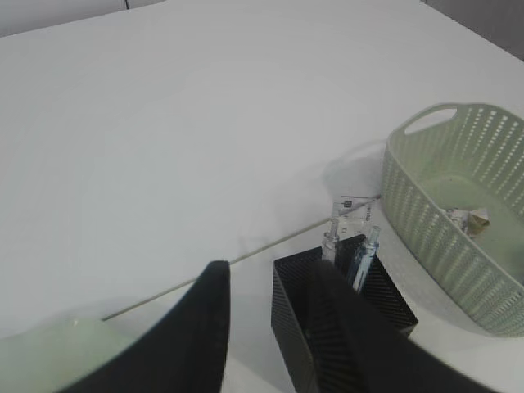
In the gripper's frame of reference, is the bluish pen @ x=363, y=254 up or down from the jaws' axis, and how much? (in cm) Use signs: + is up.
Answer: -7.1
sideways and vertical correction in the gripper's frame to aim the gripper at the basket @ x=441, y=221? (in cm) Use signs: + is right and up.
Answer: (14.1, -7.3)
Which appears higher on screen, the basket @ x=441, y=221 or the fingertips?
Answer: the basket @ x=441, y=221
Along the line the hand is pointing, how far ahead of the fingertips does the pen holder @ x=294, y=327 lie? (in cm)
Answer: 11.3
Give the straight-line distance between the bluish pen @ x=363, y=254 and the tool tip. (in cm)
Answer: 16.9
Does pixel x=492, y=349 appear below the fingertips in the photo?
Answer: yes
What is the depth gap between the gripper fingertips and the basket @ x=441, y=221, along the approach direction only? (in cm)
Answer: 19.4
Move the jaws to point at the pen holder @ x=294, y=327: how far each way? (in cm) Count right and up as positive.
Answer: (1.8, -11.1)
